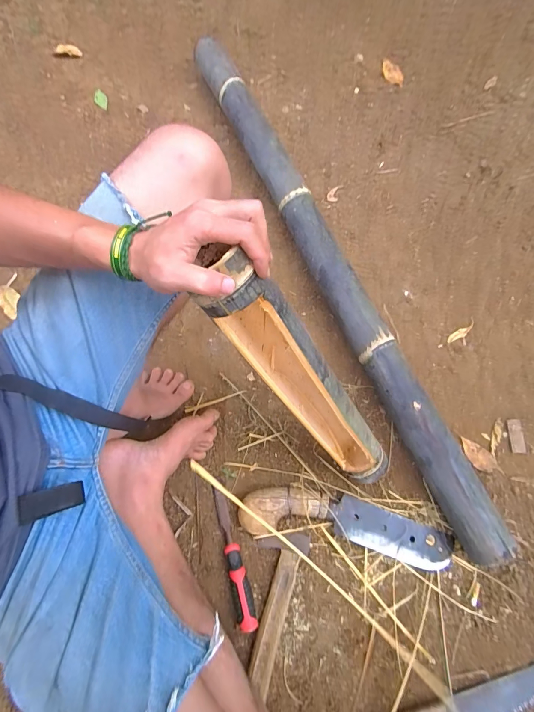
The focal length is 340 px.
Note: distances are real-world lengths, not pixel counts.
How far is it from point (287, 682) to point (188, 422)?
429 millimetres

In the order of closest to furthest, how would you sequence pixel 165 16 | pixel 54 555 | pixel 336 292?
pixel 54 555, pixel 336 292, pixel 165 16

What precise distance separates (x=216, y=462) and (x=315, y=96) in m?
0.99

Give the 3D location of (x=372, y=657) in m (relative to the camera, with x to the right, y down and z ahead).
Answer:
(0.170, 0.485, 0.551)

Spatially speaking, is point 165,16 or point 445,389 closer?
point 445,389

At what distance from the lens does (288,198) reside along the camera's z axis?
759 millimetres

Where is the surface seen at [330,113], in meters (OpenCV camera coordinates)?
(0.172, -0.660, 0.933)

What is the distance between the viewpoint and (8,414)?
0.36 m

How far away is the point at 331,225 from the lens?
32.59 inches

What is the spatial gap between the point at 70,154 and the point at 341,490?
103.7cm

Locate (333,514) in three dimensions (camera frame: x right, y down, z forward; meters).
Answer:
(0.117, 0.278, 0.603)

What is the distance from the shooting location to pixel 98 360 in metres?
0.42

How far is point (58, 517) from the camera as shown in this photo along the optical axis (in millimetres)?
381

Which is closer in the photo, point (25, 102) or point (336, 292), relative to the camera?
point (336, 292)

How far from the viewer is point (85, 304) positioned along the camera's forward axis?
1.317ft

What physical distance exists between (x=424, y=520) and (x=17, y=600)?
60.8 cm

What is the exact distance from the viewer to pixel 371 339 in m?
0.66

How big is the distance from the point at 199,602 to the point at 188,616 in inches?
1.01

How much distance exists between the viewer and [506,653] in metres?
0.56

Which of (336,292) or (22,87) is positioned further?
(22,87)

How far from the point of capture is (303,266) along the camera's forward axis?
2.601 feet

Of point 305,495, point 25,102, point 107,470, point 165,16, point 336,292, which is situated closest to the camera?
point 107,470

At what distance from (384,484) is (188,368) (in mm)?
449
